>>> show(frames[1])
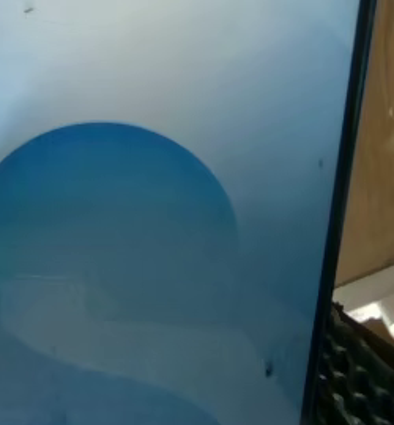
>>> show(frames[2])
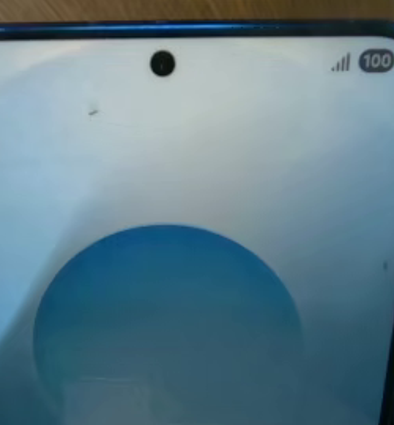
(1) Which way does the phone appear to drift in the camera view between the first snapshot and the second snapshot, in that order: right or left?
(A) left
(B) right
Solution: B
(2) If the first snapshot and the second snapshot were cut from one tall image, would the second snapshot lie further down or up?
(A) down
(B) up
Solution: B
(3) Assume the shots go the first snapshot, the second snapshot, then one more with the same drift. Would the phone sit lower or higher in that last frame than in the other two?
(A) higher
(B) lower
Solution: B
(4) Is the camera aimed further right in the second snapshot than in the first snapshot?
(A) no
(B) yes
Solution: A
